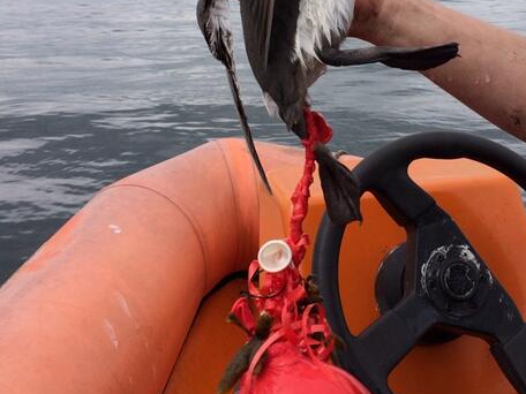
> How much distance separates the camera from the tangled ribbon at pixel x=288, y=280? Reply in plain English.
Somewhere near 89.9 cm.
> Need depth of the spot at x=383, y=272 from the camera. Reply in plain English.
Maybe 123.0 cm.
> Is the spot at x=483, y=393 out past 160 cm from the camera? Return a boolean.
false
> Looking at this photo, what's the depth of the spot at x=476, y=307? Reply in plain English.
Maybe 114.0 cm.
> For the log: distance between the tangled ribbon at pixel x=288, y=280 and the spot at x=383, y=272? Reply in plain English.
It's about 35.1 cm.
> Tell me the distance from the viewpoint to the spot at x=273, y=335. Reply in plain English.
Looks like 86.9 cm.
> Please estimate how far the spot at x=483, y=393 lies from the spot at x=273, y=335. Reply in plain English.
Approximately 42.9 cm.
